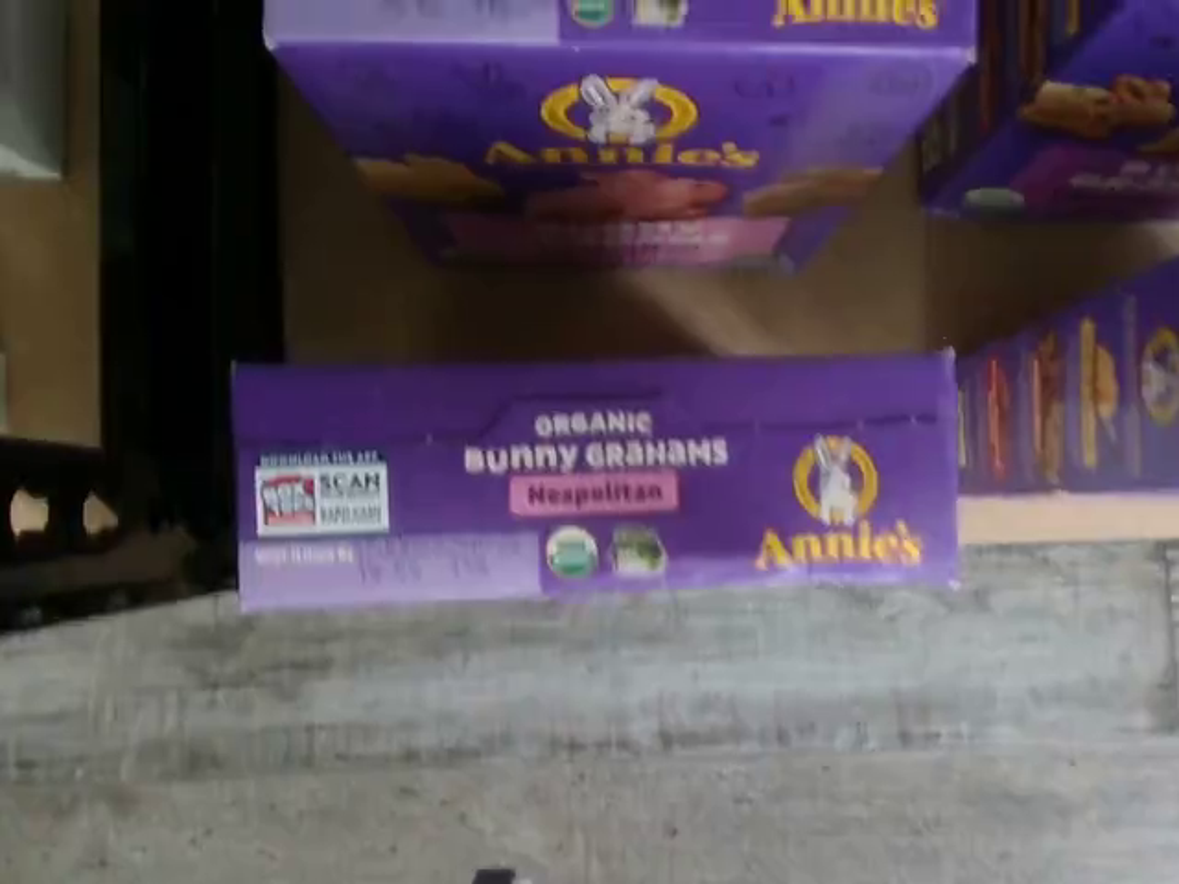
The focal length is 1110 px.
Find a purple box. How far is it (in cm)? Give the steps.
Position in the image: (608, 133)
Edges: (334, 133), (910, 133)
Size in the image = 910 - 334 = 576 px
Actual size: about 13.4 cm
Distance from the camera = focal length * actual size / size in the image = 1110 * 13.4 / 576 = 25.8 cm
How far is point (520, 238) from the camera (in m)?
0.352
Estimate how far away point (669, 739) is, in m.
0.474
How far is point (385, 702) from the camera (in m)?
0.480
